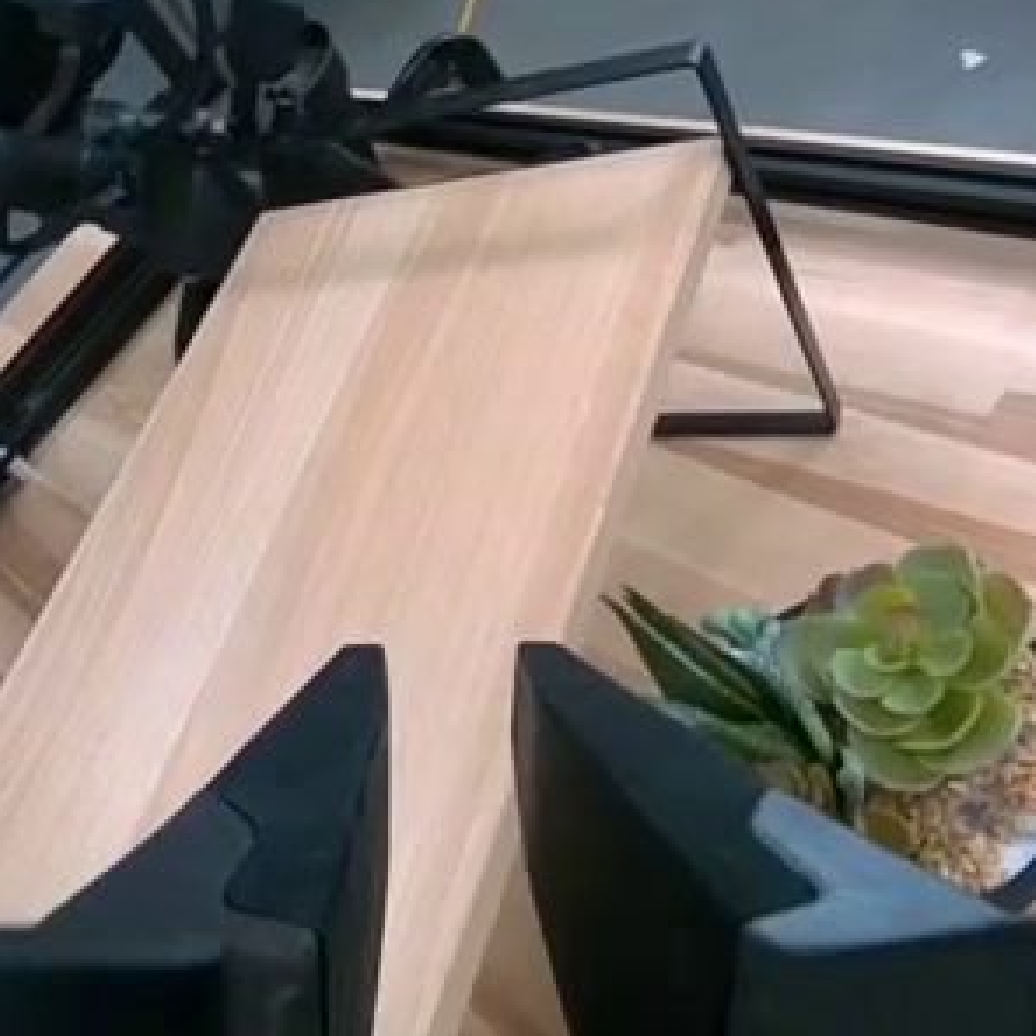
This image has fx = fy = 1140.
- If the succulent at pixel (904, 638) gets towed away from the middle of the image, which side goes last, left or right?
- left
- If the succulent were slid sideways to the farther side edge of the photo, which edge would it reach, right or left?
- left
